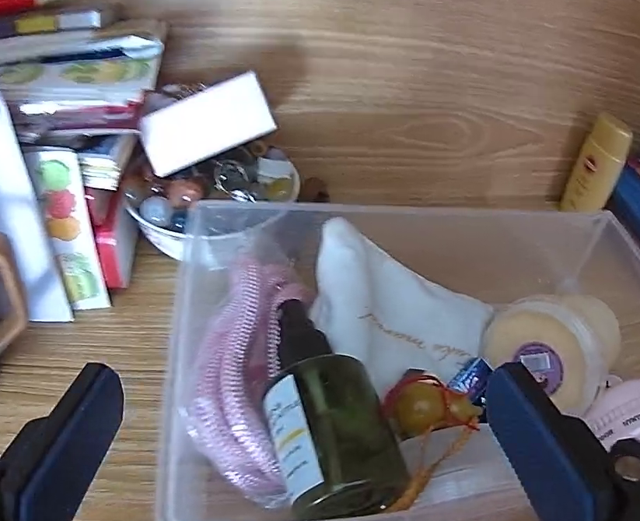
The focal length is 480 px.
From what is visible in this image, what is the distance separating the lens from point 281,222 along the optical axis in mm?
237

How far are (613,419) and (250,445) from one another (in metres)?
0.161

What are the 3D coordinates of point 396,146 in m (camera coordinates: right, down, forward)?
(0.059, -0.086, 0.356)

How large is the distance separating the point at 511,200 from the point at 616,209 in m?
0.100

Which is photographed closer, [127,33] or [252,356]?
[252,356]

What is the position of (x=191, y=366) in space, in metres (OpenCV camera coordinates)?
(-0.047, 0.039, 0.168)

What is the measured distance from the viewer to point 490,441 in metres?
0.162

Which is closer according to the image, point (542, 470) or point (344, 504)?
point (542, 470)

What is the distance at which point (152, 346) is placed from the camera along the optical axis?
25.4 centimetres

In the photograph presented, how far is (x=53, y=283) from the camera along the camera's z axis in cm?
23.5

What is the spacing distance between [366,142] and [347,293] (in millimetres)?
179

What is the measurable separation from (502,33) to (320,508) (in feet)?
1.069

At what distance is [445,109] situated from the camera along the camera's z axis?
341 mm

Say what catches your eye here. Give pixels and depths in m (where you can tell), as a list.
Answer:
- yellow tube [598,162]: 0.347 m
- pale yellow tub [562,347]: 0.196 m
- white cloth pouch [406,309]: 0.221 m
- dark green spray bottle [337,434]: 0.141 m
- white box [204,121]: 0.242 m
- pink coiled cord [227,402]

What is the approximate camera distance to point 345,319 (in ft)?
0.648

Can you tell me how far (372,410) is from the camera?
152mm

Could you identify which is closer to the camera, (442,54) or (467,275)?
(467,275)

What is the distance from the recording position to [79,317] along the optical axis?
0.850ft
